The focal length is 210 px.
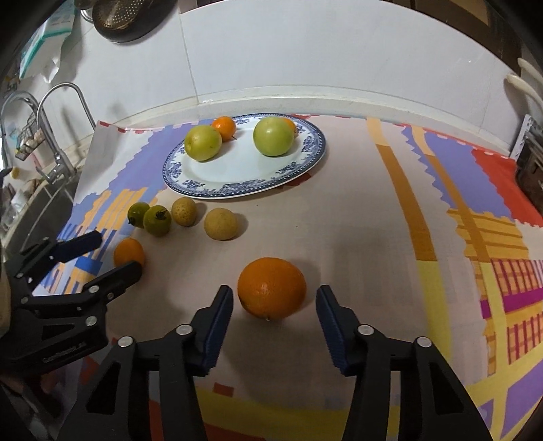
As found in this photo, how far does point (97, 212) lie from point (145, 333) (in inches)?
8.67

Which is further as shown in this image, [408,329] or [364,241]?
[364,241]

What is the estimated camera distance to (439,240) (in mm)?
154

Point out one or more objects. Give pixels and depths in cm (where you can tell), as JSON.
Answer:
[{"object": "larger orange", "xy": [271, 288], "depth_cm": 10.5}, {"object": "curved faucet", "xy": [61, 162]}]

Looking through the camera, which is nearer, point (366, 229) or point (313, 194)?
point (366, 229)

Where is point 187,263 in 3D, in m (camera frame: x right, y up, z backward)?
(-0.073, -0.025, -0.163)

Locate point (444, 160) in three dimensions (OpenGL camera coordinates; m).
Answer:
(0.270, 0.115, -0.235)

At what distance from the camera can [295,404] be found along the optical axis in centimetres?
9.4

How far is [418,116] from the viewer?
0.262 metres

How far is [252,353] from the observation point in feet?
0.385

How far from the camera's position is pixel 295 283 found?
0.363ft

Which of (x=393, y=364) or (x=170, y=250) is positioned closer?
(x=393, y=364)

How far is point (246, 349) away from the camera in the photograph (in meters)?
0.119

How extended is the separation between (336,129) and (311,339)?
0.288 meters

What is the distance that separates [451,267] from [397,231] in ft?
0.211

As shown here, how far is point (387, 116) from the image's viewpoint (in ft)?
0.926

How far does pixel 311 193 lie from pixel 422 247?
0.119m

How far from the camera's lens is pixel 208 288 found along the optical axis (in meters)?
0.148
